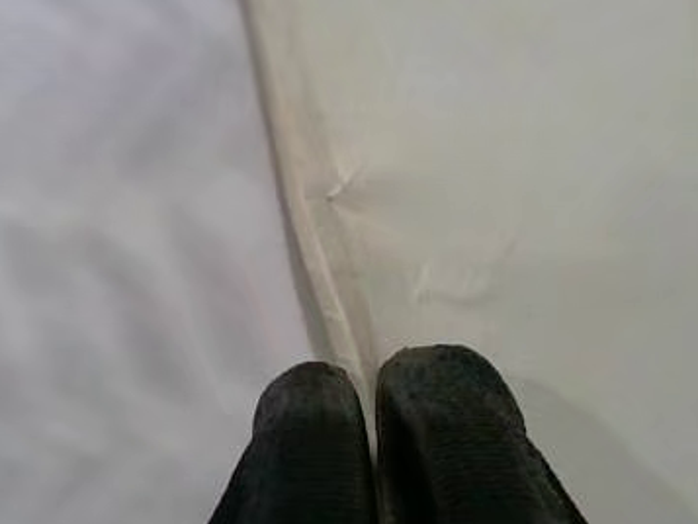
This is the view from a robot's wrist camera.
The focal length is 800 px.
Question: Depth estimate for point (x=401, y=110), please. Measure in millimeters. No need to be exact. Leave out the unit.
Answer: 125

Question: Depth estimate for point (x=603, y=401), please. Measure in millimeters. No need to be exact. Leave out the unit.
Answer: 112

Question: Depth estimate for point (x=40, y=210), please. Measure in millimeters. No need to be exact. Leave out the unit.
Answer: 125

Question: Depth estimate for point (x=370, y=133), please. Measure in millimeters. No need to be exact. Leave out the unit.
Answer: 124

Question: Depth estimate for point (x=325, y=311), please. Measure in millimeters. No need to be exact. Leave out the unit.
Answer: 117

